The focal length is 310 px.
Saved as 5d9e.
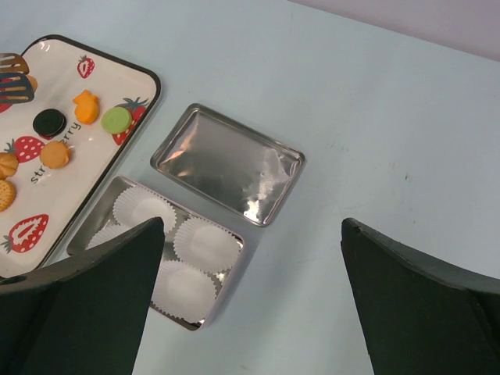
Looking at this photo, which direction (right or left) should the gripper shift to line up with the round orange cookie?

left

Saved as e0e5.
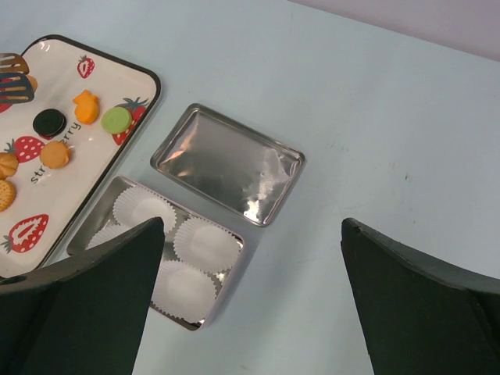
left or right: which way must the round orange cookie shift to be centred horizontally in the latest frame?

right

